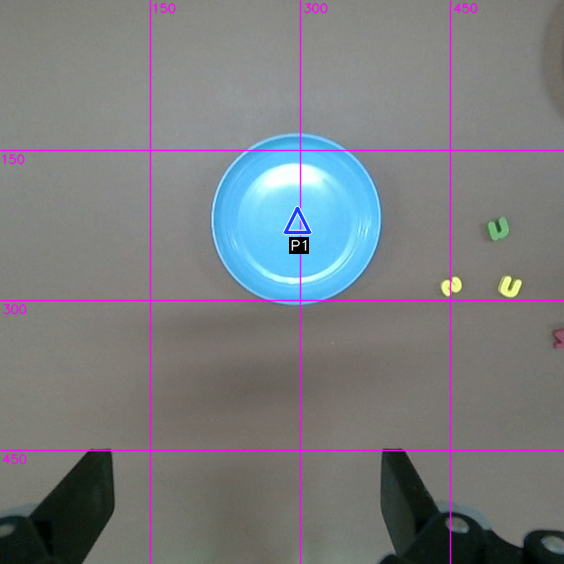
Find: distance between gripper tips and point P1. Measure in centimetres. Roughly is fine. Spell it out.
forty-one centimetres

